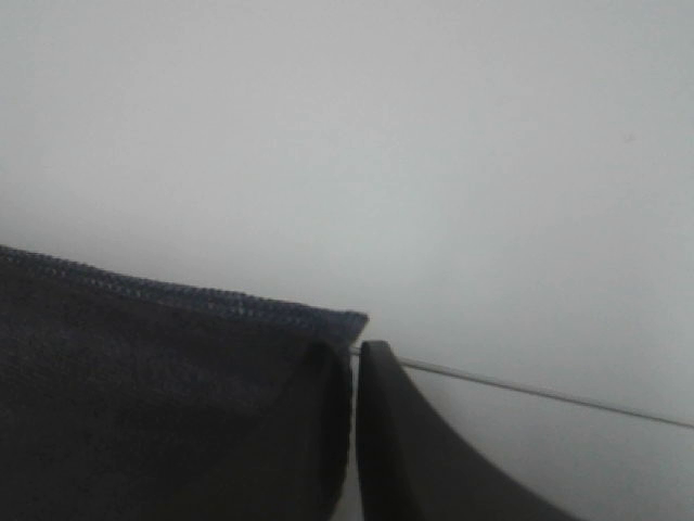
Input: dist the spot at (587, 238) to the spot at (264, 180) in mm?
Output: 130mm
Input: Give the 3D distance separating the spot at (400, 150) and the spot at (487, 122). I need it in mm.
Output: 43mm
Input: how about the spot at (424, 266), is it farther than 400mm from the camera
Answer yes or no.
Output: no
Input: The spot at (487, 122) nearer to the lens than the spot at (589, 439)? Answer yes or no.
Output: no
